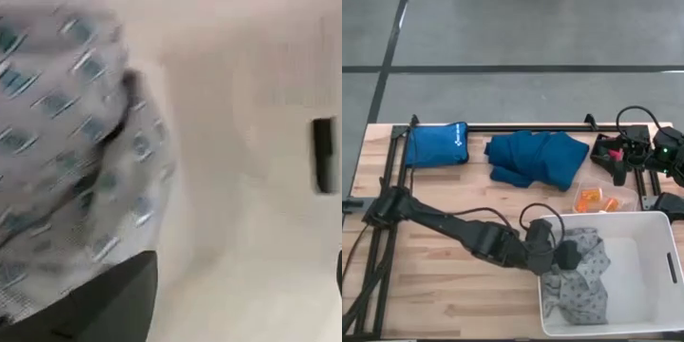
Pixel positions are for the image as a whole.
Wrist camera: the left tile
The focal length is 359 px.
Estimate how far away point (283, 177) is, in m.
0.393
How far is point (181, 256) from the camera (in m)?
0.437
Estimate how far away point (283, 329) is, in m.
0.341
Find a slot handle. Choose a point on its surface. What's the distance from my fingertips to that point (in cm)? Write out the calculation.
Where the fingertips would meet: at (251, 263), depth ≈ 11.0 cm
Slot handle: at (324, 154), depth ≈ 36.6 cm
Ahead = object depth - fingertip depth = 36.6 - 11.0 = 25.6 cm
Right of the fingertips ≈ 9.9 cm
Down from the fingertips ≈ -6.6 cm
Straight-line distance = sqrt(ahead^2 + right^2 + down^2) = sqrt(25.6^2 + 9.9^2 + (-6.6)^2) = 28.2 cm
